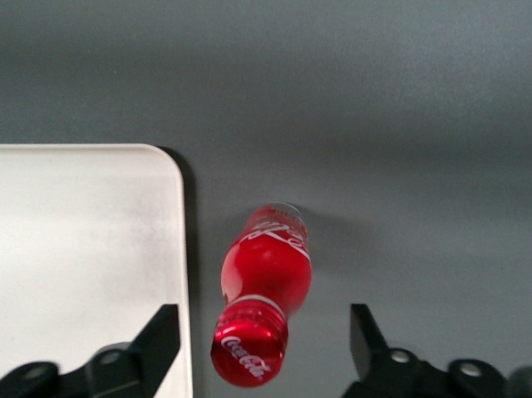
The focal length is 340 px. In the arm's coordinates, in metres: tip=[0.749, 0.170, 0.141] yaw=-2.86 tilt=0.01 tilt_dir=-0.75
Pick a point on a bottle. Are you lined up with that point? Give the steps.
Bottle: pixel (265, 290)
Spot straight below the gripper: (260, 315)
Gap right in the image ≈ 0.003 m
Gap up in the image ≈ 0.018 m
Image right, in the arm's axes = (cos(yaw), sin(yaw)) = (cos(-2.86), sin(-2.86)) = (-0.961, -0.278)
Image up, in the arm's axes = (-sin(yaw), cos(yaw)) = (0.278, -0.961)
Move = gap right × image right + gap up × image up = 0.003 × (-0.961, -0.278) + 0.018 × (0.278, -0.961) = (0.002, -0.018) m
Target = tip + move = (0.749, 0.170) + (0.002, -0.018) = (0.751, 0.152) m
Distance to move = √(0.002² + (-0.018)²) = 0.018 m
Lined up (within 0.02 m)? 0.018 < 0.02, so yes
